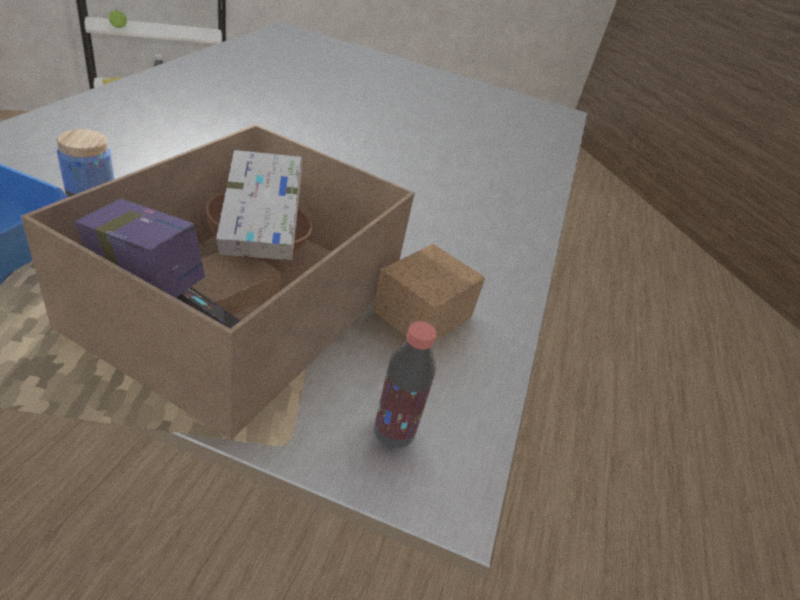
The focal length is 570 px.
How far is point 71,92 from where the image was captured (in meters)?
2.717

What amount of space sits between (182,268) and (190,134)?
68.9cm

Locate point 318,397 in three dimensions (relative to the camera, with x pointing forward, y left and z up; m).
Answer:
(0.736, 0.105, -0.126)

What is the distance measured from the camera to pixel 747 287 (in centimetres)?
266.7

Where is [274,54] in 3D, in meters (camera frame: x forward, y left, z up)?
(1.735, 0.382, 0.747)

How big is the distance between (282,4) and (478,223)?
85.52 inches

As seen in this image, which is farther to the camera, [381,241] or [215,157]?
[215,157]

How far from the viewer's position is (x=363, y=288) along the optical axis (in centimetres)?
83.6

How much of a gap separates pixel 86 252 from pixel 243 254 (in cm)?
20.5

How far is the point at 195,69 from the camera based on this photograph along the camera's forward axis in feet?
5.002

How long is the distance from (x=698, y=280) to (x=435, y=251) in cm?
218.0

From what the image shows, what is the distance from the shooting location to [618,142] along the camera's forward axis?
3375 mm

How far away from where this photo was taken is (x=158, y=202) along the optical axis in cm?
81.0

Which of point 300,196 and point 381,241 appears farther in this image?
point 300,196

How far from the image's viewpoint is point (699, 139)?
2.859 meters

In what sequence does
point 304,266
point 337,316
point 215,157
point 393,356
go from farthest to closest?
point 304,266 → point 215,157 → point 337,316 → point 393,356

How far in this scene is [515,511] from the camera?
1.513 metres

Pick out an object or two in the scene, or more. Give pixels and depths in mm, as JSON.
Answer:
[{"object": "bottle", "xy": [406, 387], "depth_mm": 631}]
